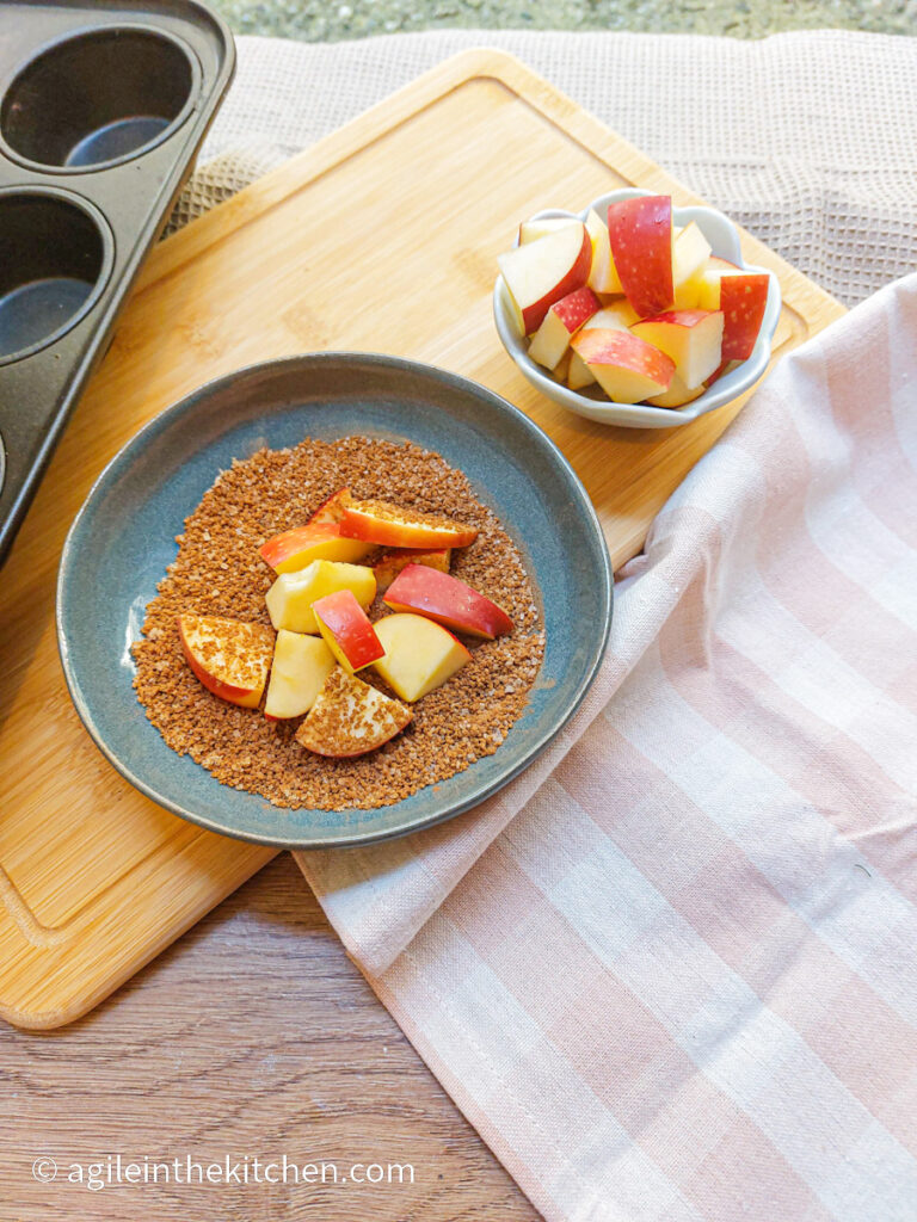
(1) please estimate depth for the surface at (x=568, y=689)
Solution: 53.4cm
(2) Does the bowl of apple pieces @ (x=635, y=310) fall at a range of less than 40cm from the camera? True or false?
Solution: false
(3) distance camera the blue ceramic plate
Solution: 59.3cm
(4) Tell me if the cut apple wedge @ (x=447, y=603) is beyond 80cm from the camera. True or false?
Solution: false
(5) What's the depth to the surface at (x=127, y=67)?
Solution: 65.1cm
